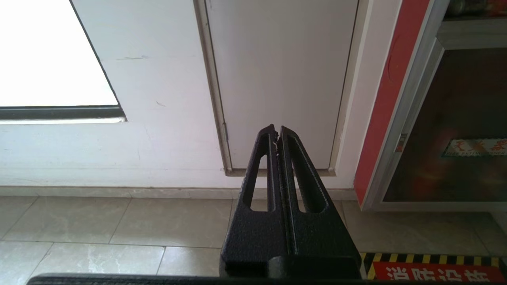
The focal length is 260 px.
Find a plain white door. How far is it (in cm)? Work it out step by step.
Pixel: (281, 79)
Endpoints: (219, 85), (343, 85)
Apparent size = 343 − 219 = 124 px
True size ≈ 49.4 cm
Distance = focal length × true size / apparent size = 260 × 49.4 / 124 = 103.6 cm
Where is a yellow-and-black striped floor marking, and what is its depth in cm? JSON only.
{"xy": [431, 265], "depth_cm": 110.3}
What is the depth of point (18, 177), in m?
1.455
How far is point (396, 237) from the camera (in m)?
1.201
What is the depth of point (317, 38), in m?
0.907
